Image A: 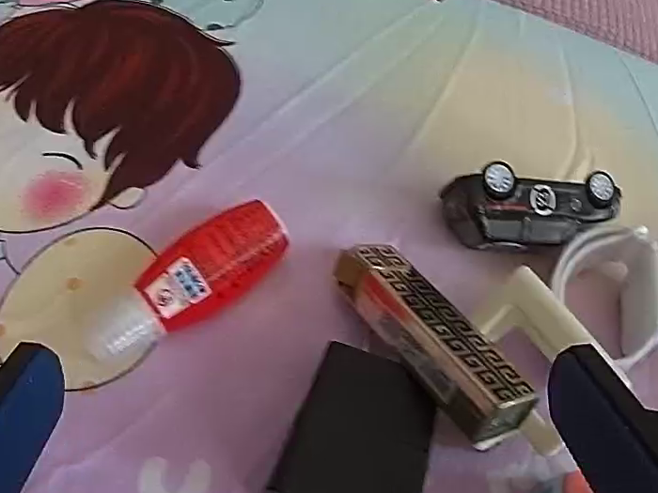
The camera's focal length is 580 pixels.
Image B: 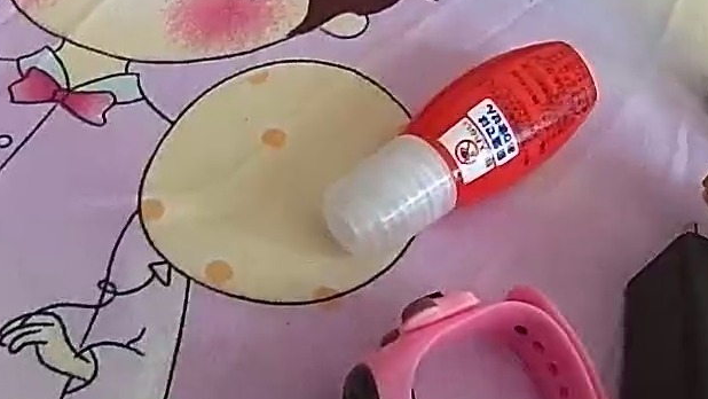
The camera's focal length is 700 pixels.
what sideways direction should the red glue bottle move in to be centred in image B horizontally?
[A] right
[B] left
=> [B] left
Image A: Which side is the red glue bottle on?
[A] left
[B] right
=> [A] left
